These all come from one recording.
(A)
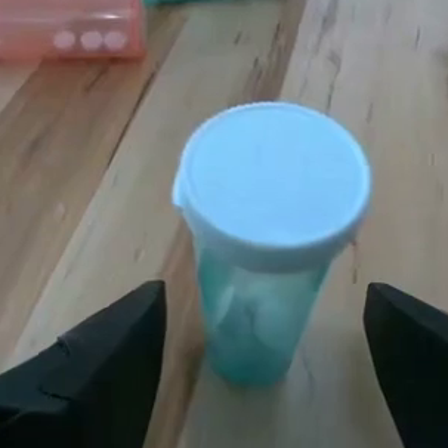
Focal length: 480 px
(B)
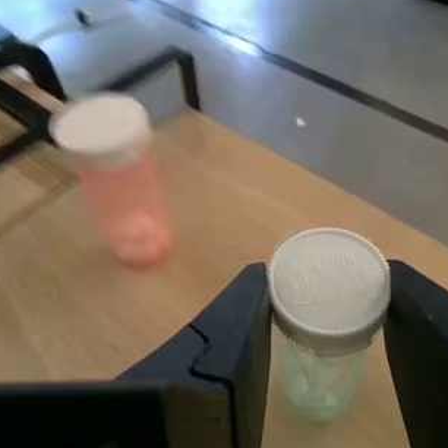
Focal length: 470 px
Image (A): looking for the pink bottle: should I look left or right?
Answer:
left
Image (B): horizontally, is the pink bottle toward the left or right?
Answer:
left
